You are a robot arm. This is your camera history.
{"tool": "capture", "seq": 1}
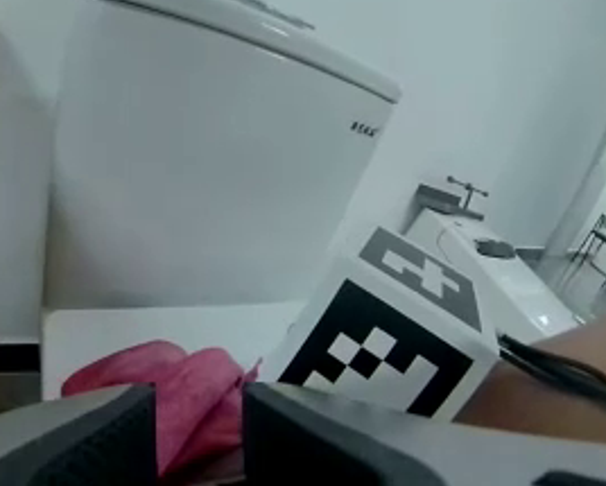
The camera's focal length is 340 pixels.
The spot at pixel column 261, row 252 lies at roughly 405 millimeters from the camera.
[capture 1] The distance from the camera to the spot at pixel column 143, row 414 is 95 millimeters.
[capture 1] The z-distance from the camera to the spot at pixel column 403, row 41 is 630 millimeters.
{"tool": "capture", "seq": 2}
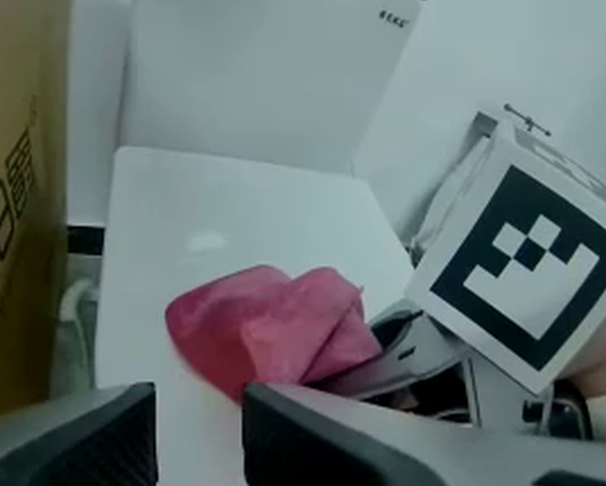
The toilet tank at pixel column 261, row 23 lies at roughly 343 millimeters from the camera.
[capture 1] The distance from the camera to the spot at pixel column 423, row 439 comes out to 80 millimeters.
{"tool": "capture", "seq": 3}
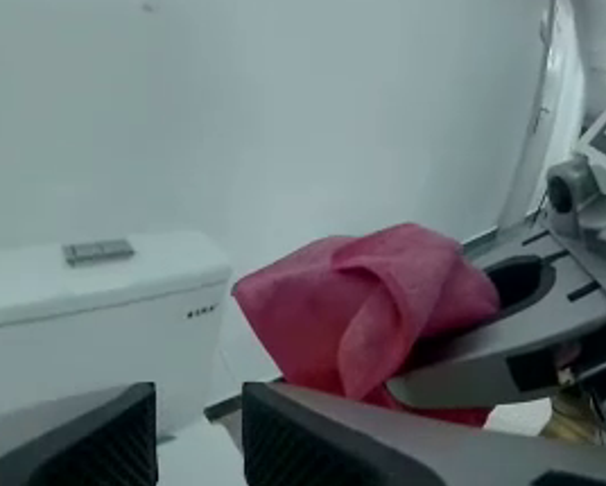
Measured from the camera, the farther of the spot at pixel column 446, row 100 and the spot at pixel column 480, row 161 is the spot at pixel column 480, row 161.
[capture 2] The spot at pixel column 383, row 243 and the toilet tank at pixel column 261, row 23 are 294 millimeters apart.
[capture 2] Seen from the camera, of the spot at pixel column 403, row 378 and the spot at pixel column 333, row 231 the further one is the spot at pixel column 333, row 231.
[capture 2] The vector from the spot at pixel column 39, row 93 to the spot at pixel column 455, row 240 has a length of 434 millimeters.
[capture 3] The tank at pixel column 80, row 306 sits 311 millimeters from the camera.
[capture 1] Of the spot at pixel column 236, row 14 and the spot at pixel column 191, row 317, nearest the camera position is the spot at pixel column 236, row 14.
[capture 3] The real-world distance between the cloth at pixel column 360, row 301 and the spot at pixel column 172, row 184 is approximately 505 millimeters.
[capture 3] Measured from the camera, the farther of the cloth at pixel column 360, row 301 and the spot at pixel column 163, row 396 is the spot at pixel column 163, row 396.
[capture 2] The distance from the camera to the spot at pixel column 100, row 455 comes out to 73 millimeters.
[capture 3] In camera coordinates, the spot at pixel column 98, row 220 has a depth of 492 millimeters.
